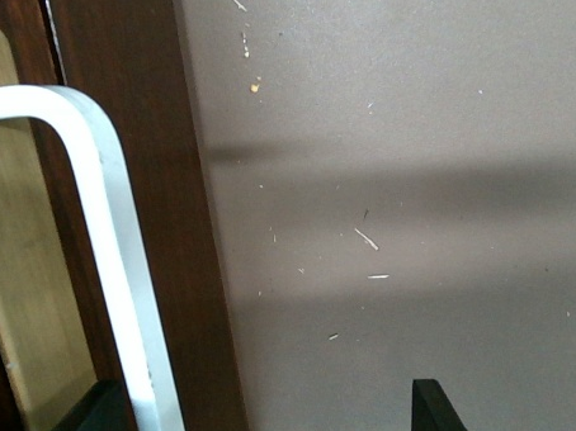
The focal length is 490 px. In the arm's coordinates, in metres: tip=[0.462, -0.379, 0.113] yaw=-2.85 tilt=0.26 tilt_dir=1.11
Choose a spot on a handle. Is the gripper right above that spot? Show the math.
Handle: at (130, 263)
Going straight down, the gripper lands at: (318, 256)
Gap right in the picture: about -0.028 m
Gap up in the picture: about 0.056 m
Picture right, in the arm's axes = (cos(yaw), sin(yaw)) = (cos(-2.85), sin(-2.85)) = (-0.958, -0.287)
Picture up, in the arm's axes = (-sin(yaw), cos(yaw)) = (0.287, -0.958)
Move = gap right * picture right + gap up * picture up = -0.028 * (-0.958, -0.287) + 0.056 * (0.287, -0.958) = (0.043, -0.046) m
New position = tip + move = (0.462, -0.379) + (0.043, -0.046) = (0.505, -0.425) m
Length of the move = sqrt(0.043^2 + (-0.046)^2) = 0.063 m
Lined up (within 0.02 m)? 0.063 >= 0.02, so no
